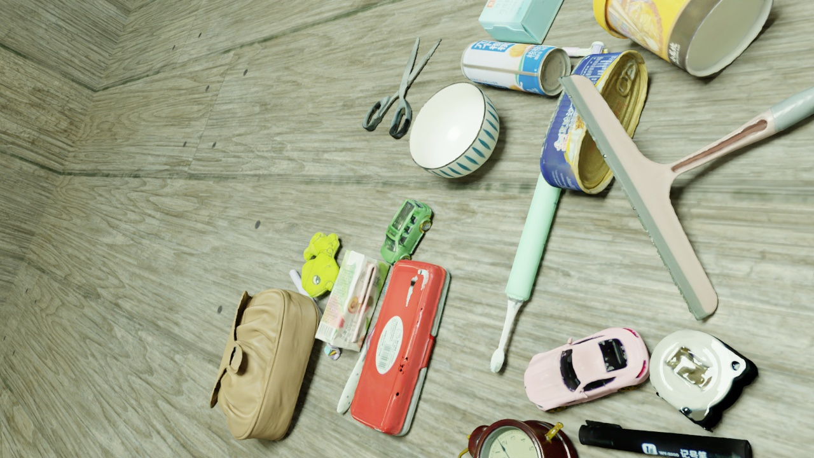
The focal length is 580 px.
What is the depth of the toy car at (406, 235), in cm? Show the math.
Edges: (424, 203), (386, 262)
Physical span ≈ 9.0 cm
Span in pixels = √((424 - 386)² + (262 - 203)²) = 70 px
Distance = focal length · physical span / span in pixels = 580 · 9.0 / 70 = 74.6 cm
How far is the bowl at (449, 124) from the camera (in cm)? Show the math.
Edges: (455, 83), (455, 177)
Physical span ≈ 11.6 cm
Span in pixels = 177 - 83 = 94 px
Distance = focal length · physical span / span in pixels = 580 · 11.6 / 94 = 71.6 cm
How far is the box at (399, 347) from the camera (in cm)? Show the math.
Edges: (426, 262), (377, 431)
Physical span ≈ 20.7 cm
Span in pixels = √((426 - 377)² + (431 - 262)²) = 176 px
Distance = focal length · physical span / span in pixels = 580 · 20.7 / 176 = 68.2 cm
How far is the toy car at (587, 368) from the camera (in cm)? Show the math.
Edges: (524, 385), (648, 350)
Physical span ≈ 11.6 cm
Span in pixels = √((648 - 524)² + (385 - 350)²) = 129 px
Distance = focal length · physical span / span in pixels = 580 · 11.6 / 129 = 52.2 cm
